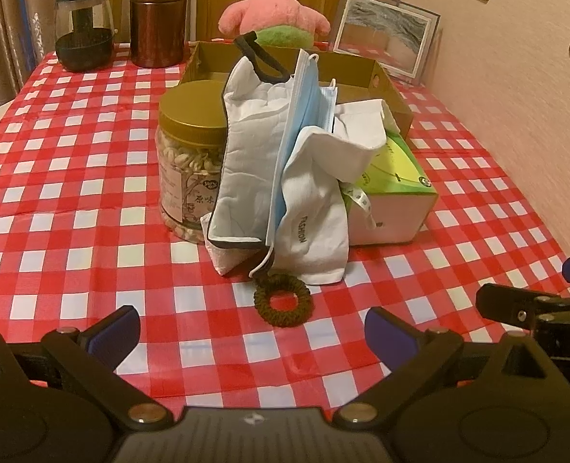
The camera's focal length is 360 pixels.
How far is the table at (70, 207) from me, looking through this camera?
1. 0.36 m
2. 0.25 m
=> 1.
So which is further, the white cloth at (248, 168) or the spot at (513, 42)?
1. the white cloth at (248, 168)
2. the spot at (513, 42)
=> 2.
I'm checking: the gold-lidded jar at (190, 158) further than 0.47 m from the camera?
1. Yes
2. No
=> 2.
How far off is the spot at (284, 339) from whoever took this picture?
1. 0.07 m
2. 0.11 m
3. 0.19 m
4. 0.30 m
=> 4.
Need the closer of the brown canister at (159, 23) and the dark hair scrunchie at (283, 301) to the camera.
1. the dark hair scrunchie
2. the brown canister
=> 1.
